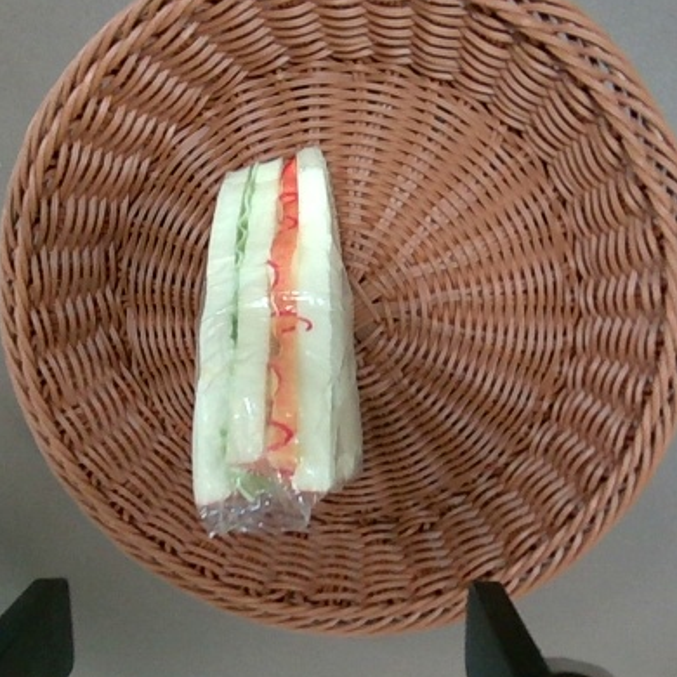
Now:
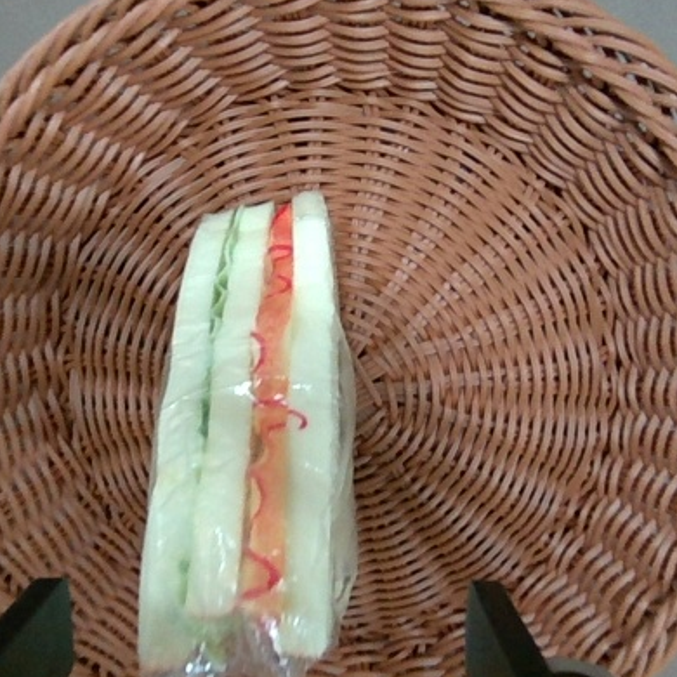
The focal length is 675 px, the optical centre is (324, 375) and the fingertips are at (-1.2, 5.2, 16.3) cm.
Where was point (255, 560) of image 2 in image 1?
[276, 426]
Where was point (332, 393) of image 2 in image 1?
[331, 303]
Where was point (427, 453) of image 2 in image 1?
[421, 360]
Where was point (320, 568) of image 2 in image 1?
[323, 427]
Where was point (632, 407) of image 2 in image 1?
[591, 313]
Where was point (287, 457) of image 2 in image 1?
[297, 350]
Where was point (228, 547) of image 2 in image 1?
[254, 412]
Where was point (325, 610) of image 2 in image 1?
[328, 458]
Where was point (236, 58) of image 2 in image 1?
[245, 41]
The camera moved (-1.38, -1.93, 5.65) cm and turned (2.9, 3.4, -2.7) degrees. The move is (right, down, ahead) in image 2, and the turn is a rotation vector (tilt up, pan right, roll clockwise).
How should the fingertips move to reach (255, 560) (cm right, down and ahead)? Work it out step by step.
In image 1: (276, 426)
Lens distortion: small
With the camera's turn undone = (276, 426) rotated by (-2.9, -3.4, 2.7) degrees = (232, 458)
Disparity in y = 458 - 560 = -102 px
Pixels from centre = 458 - 375 = 83 px
Depth = (focal length * move down - pixels from centre * move ahead) / disparity = (675 * (-1.93) - 83 * 5.65) / (-102) = (-1302.75 - 468.95) / (-102) = -1771.7 / (-102) = 17.4 cm
Right of the camera = (x - centre x) * depth / focal length = (255 - 324) * 17.4 / 675 = -1.8 cm
Down from the camera = (y - centre y) * depth / focal length = (560 - 375) * 17.4 / 675 = 4.8 cm
Offset = (right, down, depth) - fingertips = (-1.8, 4.8, 17.4) - (-1.2, 5.2, 16.3) = (-0.6, -0.4, 1.1) cm
Would the fingertips close on that exact spot? maybe
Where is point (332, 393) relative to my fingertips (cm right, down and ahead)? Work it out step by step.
In image 1: (331, 303)
Lens distortion: small
With the camera's turn undone = (331, 303) rotated by (-2.9, -3.4, 2.7) degrees = (294, 337)
Disparity in y = 337 - 393 = -56 px
Pixels from centre = 337 - 375 = -38 px
Depth = (focal length * move down - pixels from centre * move ahead) / disparity = (675 * (-1.93) - (-38) * 5.65) / (-56) = (-1302.75 - (-214.7)) / (-56) = -1088.05 / (-56) = 19.4 cm
Right of the camera = (x - centre x) * depth / focal length = (332 - 324) * 19.4 / 675 = 0.2 cm
Down from the camera = (y - centre y) * depth / focal length = (393 - 375) * 19.4 / 675 = 0.5 cm
Offset = (right, down, depth) - fingertips = (0.2, 0.5, 19.4) - (-1.2, 5.2, 16.3) = (1.4, -4.7, 3.1) cm
Would the fingertips close on that exact spot? no
